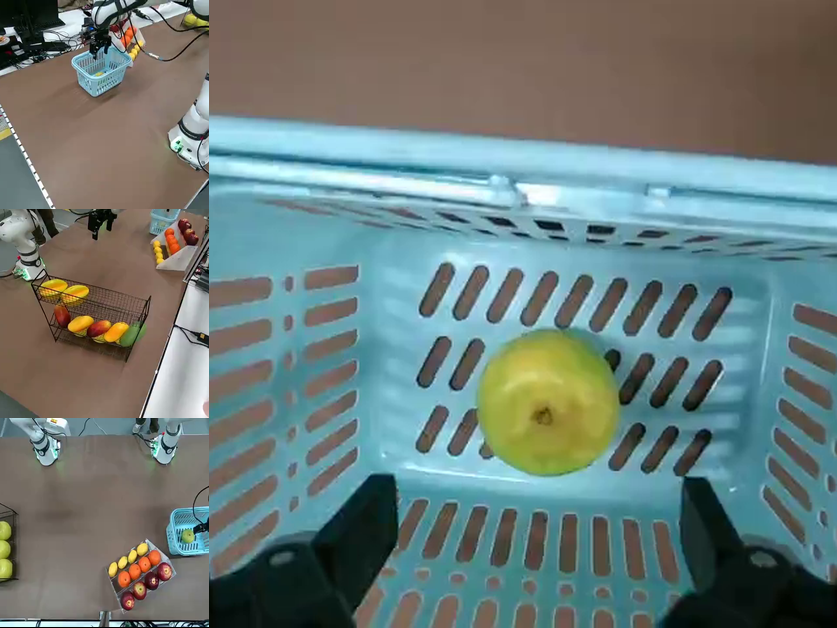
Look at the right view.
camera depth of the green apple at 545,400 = 26.7 cm
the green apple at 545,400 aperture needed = 7.7 cm
